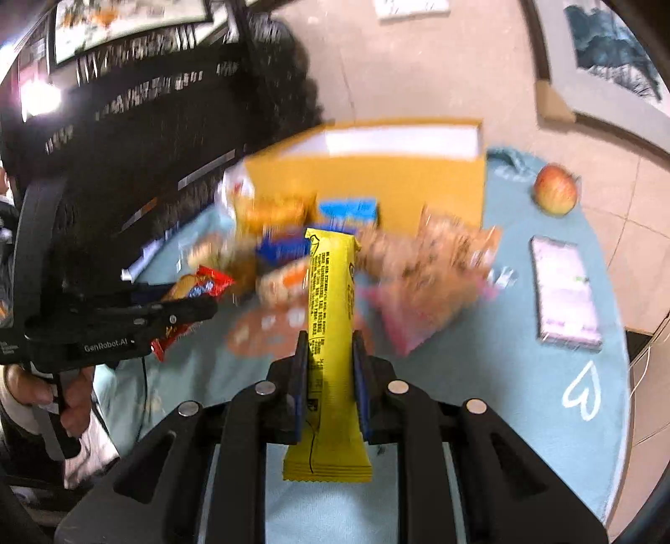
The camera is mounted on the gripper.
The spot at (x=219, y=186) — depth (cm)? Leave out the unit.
45.9
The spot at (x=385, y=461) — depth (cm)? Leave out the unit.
13.9
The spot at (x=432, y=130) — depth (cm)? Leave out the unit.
37.2
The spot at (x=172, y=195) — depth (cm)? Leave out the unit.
43.7
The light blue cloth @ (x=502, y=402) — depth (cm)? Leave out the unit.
14.3
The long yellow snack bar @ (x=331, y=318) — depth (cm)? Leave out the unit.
9.9
